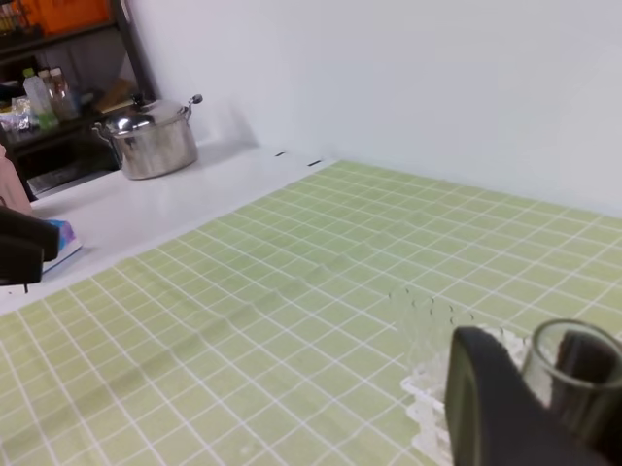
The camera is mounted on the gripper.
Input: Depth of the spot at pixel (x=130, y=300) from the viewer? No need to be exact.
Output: 83 cm
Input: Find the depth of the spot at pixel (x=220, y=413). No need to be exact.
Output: 58 cm
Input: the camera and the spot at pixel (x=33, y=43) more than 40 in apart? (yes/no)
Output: yes
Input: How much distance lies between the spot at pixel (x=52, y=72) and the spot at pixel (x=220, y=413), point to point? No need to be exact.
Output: 151 cm
